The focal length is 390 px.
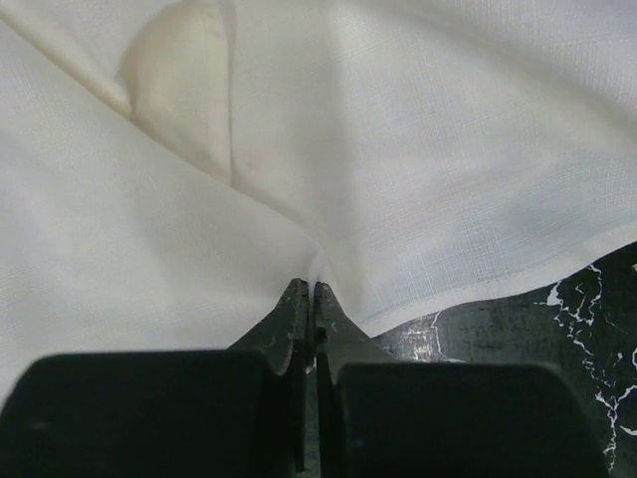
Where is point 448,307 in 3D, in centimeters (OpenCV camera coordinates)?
(5.5, 2.8, 16.6)

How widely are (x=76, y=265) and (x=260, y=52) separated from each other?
116 mm

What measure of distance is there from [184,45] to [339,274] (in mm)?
108

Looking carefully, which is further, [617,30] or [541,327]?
[541,327]

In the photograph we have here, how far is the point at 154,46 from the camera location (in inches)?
5.68

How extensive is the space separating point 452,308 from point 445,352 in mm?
20

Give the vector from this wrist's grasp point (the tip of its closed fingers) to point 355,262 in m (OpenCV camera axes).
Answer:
(0.017, -0.011, 0.015)

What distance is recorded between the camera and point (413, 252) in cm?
16.3

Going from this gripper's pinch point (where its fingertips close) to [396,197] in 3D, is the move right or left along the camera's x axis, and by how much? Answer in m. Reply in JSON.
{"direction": "right", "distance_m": 0.033}

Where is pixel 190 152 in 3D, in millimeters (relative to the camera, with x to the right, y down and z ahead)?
(-51, -36, 154)

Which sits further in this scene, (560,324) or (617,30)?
(560,324)

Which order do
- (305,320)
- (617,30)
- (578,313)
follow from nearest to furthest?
(305,320), (617,30), (578,313)

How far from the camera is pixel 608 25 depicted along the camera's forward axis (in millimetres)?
139

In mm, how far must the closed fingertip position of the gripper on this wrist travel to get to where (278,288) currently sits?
21

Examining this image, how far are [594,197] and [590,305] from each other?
0.154 ft

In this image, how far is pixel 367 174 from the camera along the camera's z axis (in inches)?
6.19

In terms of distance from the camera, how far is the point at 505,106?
148mm

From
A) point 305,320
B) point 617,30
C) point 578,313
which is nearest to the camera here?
point 305,320

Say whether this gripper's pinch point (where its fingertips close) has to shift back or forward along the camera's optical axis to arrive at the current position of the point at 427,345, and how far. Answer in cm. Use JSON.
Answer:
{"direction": "forward", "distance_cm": 2.2}

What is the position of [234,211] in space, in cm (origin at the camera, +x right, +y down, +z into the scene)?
(-3.5, -1.3, 15.8)

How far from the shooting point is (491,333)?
170 mm

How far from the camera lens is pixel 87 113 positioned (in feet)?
0.480

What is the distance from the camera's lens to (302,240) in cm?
16.1

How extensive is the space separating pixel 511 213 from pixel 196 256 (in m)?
0.130

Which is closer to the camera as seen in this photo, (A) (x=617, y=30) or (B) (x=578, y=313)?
(A) (x=617, y=30)

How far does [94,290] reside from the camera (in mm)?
166

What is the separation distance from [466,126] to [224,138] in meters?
0.095
